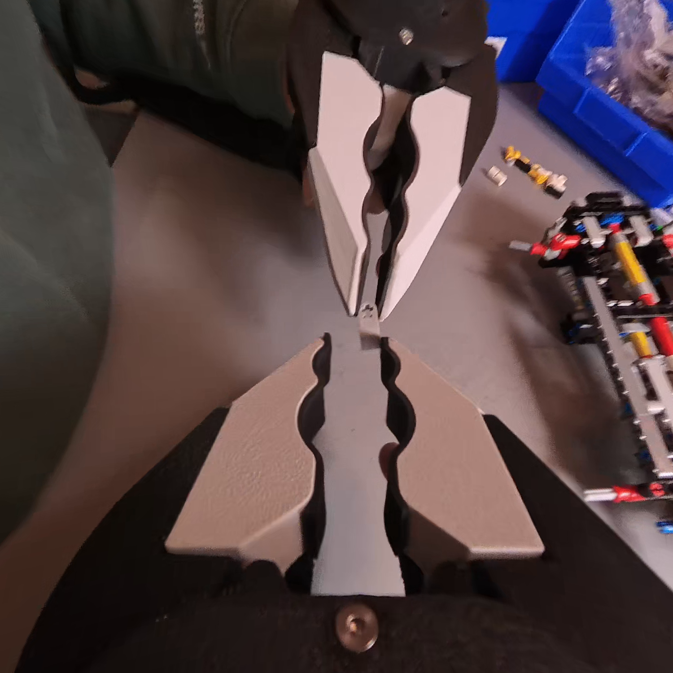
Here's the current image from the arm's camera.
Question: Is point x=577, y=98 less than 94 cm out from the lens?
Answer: yep

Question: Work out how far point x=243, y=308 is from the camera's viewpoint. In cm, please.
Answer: 21.5 cm

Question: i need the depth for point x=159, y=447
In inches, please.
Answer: 6.4 in

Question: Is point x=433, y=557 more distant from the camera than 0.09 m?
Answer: nope

